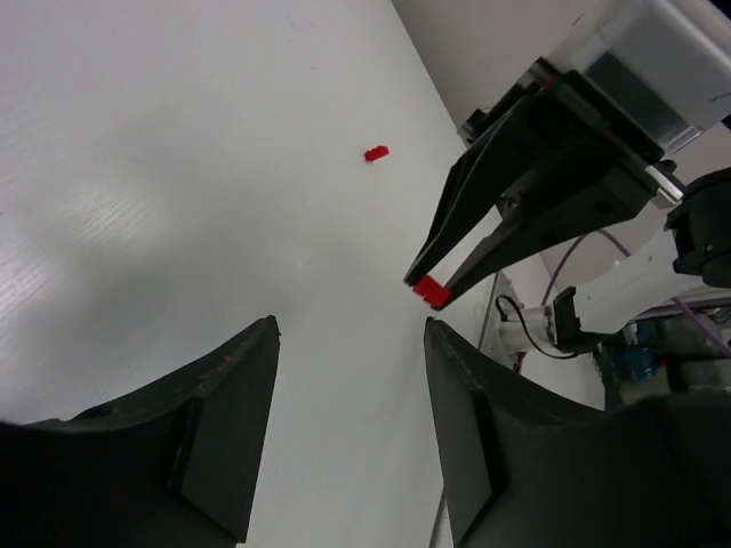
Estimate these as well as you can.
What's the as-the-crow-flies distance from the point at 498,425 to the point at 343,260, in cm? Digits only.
38.9

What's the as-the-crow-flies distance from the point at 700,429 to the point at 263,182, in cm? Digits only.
38.6

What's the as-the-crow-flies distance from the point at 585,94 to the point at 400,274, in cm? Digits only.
36.9

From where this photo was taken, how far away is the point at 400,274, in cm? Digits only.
52.8

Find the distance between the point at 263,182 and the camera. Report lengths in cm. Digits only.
38.9

